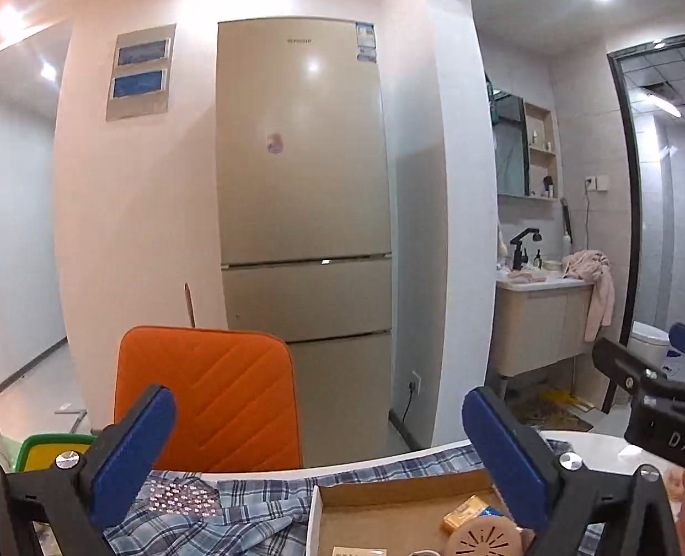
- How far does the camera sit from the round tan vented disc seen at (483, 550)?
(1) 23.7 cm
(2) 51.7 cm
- 1
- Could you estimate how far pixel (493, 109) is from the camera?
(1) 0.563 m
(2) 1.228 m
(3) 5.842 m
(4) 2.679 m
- 2
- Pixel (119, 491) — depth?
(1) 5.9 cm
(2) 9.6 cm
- 1
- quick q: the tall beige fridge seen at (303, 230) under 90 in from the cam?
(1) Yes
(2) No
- 1
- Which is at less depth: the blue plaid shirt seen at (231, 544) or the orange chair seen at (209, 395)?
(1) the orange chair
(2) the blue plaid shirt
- 2
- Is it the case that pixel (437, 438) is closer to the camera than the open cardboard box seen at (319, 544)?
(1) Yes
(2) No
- 2
